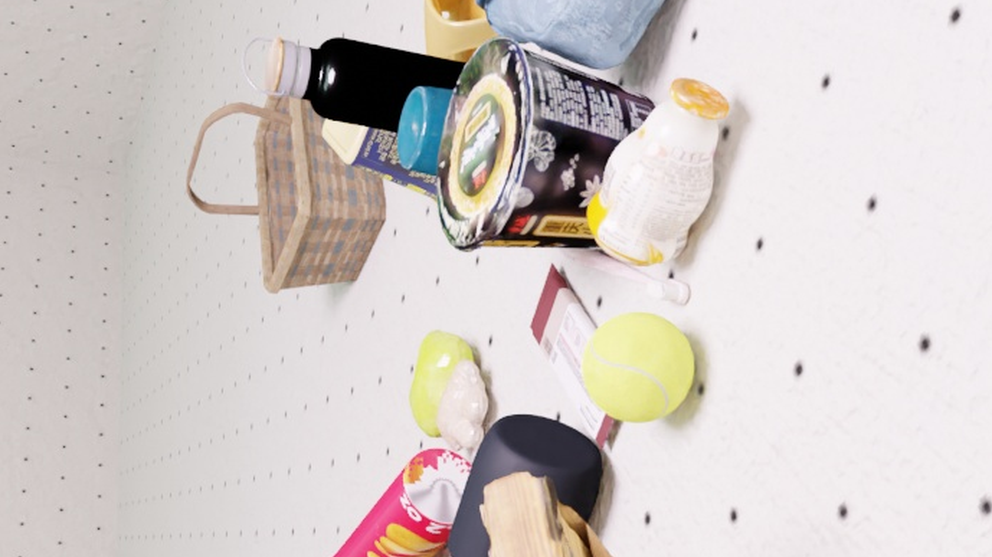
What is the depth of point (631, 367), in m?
0.741
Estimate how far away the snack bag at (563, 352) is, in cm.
90.8
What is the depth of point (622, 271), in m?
0.861
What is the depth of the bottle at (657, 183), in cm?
77.1
